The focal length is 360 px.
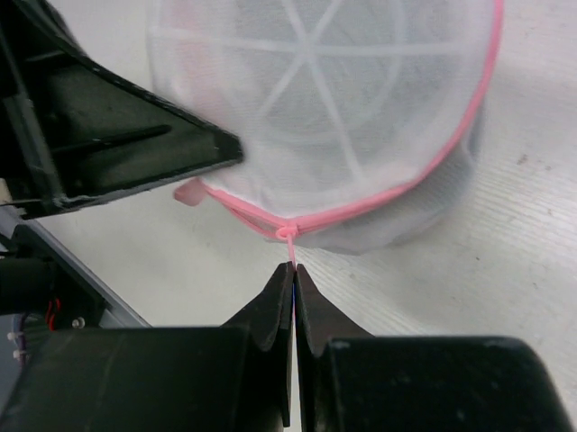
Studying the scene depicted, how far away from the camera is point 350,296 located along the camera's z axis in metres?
0.263

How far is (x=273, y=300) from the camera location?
102 mm

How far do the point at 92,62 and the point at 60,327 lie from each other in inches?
14.49

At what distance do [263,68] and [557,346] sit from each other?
0.223 m

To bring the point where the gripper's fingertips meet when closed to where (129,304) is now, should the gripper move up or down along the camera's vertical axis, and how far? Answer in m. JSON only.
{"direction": "down", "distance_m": 0.070}

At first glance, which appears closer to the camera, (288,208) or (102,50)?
(288,208)

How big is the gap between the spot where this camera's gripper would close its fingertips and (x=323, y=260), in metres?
0.128

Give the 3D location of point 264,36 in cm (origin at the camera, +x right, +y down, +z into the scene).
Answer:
(-1.4, -8.6, 16.2)

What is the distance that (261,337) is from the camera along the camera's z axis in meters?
0.074

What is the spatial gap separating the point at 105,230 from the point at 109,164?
10.97 inches

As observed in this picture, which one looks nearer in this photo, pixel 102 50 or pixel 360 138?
pixel 360 138

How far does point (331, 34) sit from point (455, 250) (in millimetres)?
156

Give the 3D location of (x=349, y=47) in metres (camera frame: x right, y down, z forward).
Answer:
(0.023, -0.076, 0.154)

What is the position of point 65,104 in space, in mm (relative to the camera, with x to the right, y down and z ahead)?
(-100, -51, 152)

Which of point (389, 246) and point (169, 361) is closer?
point (169, 361)

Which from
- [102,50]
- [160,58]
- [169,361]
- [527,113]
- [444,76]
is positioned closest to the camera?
[169,361]

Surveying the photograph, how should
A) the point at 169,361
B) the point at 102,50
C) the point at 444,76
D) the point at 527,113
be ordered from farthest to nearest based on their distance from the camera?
the point at 102,50, the point at 527,113, the point at 444,76, the point at 169,361

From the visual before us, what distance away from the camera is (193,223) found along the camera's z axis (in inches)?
13.36

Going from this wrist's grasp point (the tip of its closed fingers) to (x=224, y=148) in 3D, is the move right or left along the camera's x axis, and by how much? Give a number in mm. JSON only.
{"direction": "left", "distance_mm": 32}

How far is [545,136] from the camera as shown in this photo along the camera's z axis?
21.3 centimetres

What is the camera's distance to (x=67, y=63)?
14.9 centimetres

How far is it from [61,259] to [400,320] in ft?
1.307

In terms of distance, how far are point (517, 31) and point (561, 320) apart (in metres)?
0.181

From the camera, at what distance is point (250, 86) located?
16.5 cm

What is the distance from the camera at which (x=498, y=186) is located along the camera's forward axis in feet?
0.733

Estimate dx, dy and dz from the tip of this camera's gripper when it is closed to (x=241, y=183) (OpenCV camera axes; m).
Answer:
(-0.025, -0.036, 0.019)

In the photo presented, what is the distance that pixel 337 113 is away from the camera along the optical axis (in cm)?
15.6
